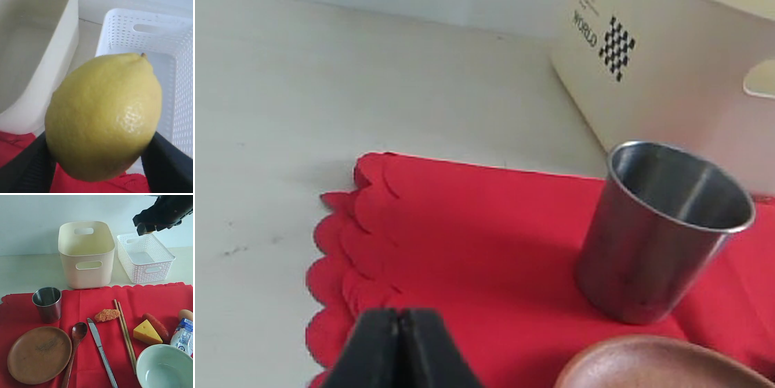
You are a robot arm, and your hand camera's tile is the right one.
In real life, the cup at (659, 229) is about 96 millimeters long.
